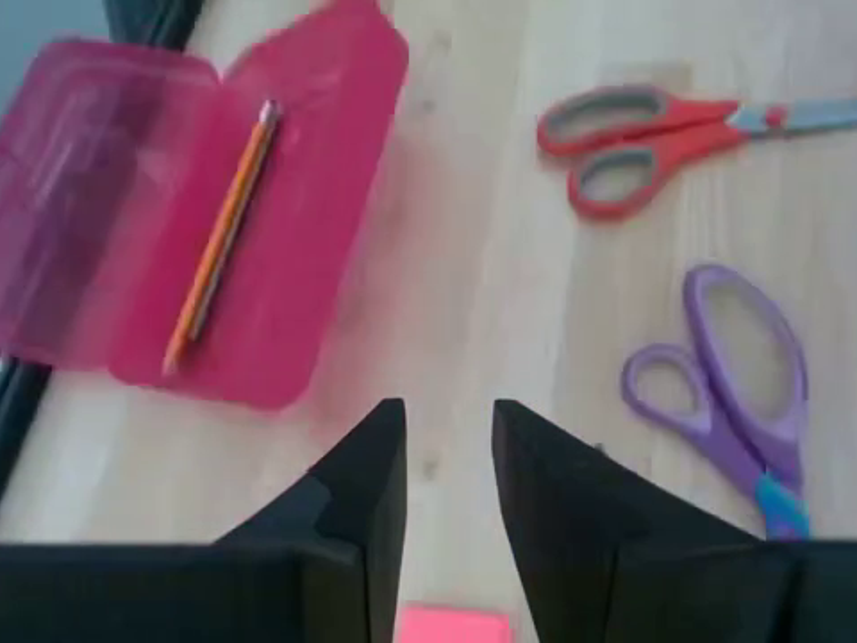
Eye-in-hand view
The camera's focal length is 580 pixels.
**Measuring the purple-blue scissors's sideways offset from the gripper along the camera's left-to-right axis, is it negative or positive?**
positive

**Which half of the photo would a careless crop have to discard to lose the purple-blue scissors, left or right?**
right

